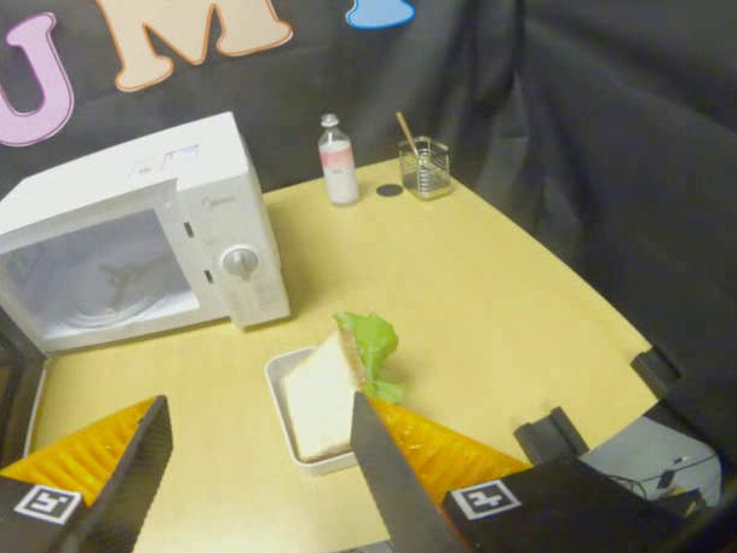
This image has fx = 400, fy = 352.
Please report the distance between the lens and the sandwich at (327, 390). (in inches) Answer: It's 13.4 in away.
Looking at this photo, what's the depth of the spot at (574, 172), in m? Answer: Somewhere near 0.883 m.
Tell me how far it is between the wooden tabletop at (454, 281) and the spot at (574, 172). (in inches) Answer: Just about 24.0 in.
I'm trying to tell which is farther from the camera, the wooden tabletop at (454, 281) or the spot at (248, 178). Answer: It's the wooden tabletop at (454, 281).
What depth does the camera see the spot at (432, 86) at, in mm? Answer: Roughly 787 mm from the viewpoint.
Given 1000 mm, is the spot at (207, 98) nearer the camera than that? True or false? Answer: True.
